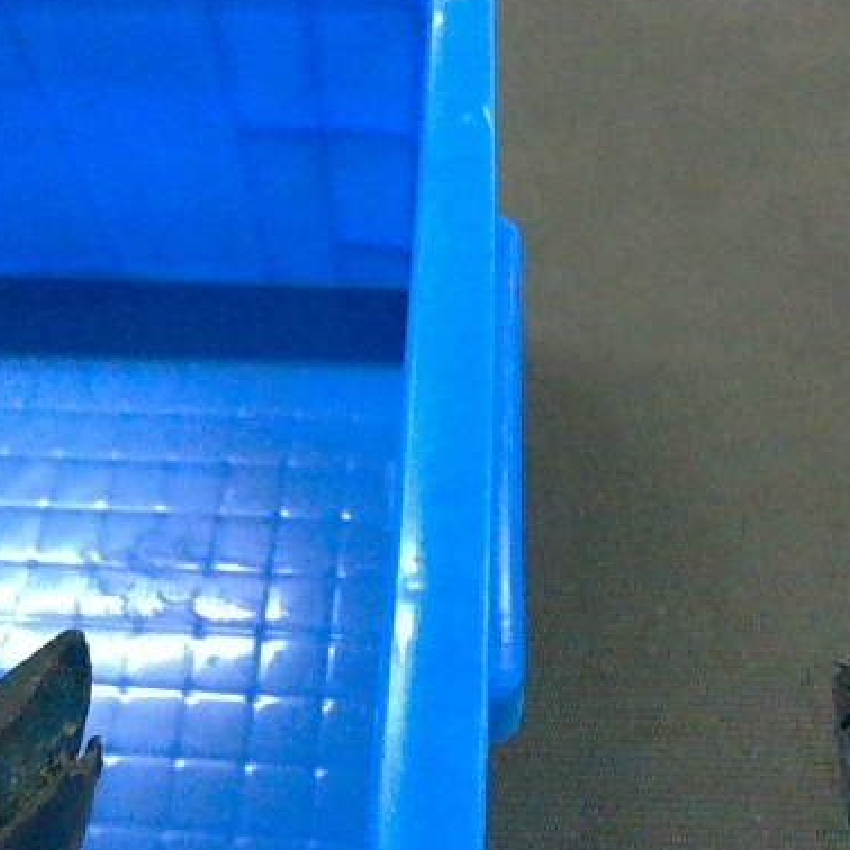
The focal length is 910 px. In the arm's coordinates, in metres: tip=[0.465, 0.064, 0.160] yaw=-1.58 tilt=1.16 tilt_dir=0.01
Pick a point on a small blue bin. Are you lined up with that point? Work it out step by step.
Small blue bin: at (82, 259)
Spot straight below the gripper: (460, 748)
Offset right in the picture ≈ -0.145 m
Offset up in the picture ≈ 0.237 m
Picture right, in the arm's axes = (cos(yaw), sin(yaw)) = (cos(-1.58), sin(-1.58)) = (-0.009, -1.000)
Picture up, in the arm's axes = (-sin(yaw), cos(yaw)) = (1.000, -0.009)
Move = offset right * picture right + offset up * picture up = -0.145 * (-0.009, -1.000) + 0.237 * (1.000, -0.009) = (0.238, 0.143) m
Target = tip + move = (0.465, 0.064) + (0.238, 0.143) = (0.703, 0.207) m
Length of the move = sqrt(0.238^2 + 0.143^2) = 0.278 m
Lined up (within 0.02 m)? 0.278 >= 0.02, so no
